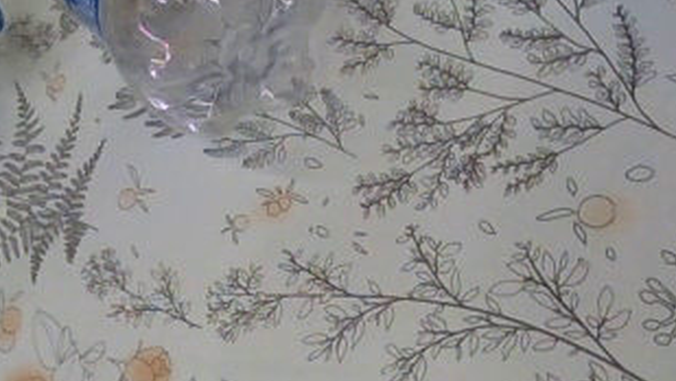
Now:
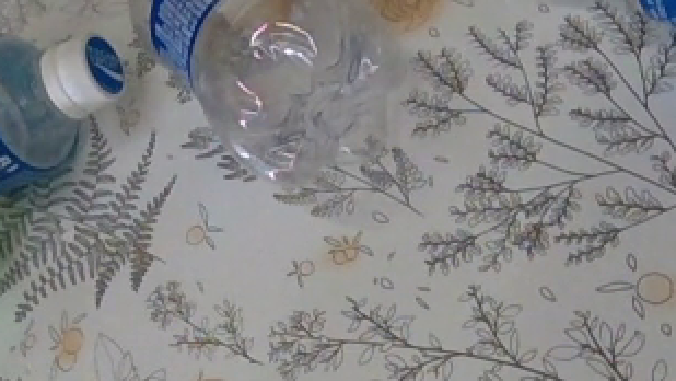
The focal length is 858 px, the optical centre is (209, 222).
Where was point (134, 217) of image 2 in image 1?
[65, 186]
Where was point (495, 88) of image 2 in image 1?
[422, 17]
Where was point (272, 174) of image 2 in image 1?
[193, 126]
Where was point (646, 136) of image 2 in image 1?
[580, 52]
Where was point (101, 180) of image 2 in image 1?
[30, 151]
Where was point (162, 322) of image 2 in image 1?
[99, 293]
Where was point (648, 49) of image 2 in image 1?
out of view
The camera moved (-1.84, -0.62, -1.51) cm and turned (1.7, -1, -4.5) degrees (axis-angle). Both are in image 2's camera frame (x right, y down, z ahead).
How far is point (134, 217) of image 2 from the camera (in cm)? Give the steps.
Same point in image 1: (65, 186)
Lens distortion: small
Corrected for the turn = (65, 186) rotated by (-1.7, 1, 4.5) degrees = (83, 201)
Disparity in x = 83 - 134 = -51 px
Pixels from centre = 83 - 209 = -126 px
Depth = (focal length · move right - pixels from centre · move ahead) / disparity = (858 · (-1.84) - (-126) · (-1.51)) / (-51) = (-1578.72 - 190.26) / (-51) = -1768.98 / (-51) = 34.7 cm
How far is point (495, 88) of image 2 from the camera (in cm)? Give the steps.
Same point in image 1: (422, 17)
Lens distortion: small
Corrected for the turn = (422, 17) rotated by (-1.7, 1, 4.5) degrees = (451, 61)
Disparity in x = 451 - 495 = -44 px
Pixels from centre = 451 - 209 = 242 px
Depth = (focal length · move right - pixels from centre · move ahead) / disparity = (858 · (-1.84) - 242 · (-1.51)) / (-44) = (-1578.72 - (-365.42)) / (-44) = -1213.3 / (-44) = 27.6 cm
